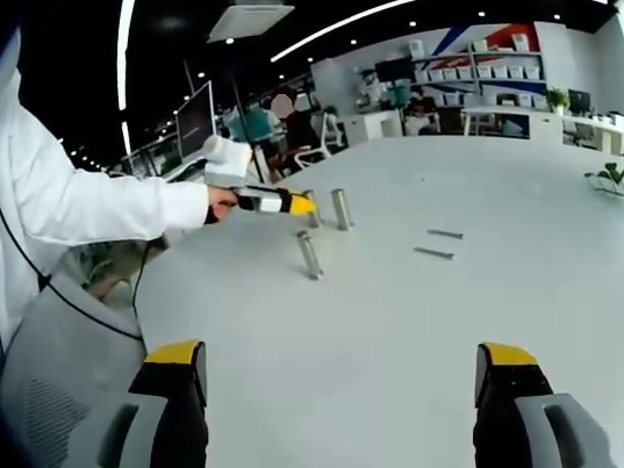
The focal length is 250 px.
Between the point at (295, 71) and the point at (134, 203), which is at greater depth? The point at (295, 71)
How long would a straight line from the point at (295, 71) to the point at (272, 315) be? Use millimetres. About 6501 millimeters
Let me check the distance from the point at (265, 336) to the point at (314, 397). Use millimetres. About 94 millimeters
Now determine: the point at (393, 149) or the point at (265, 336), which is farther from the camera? The point at (393, 149)
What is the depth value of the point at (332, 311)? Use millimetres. About 247 millimeters
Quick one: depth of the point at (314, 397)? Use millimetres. About 165 millimeters
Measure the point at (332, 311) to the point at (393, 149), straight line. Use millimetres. About 777 millimeters
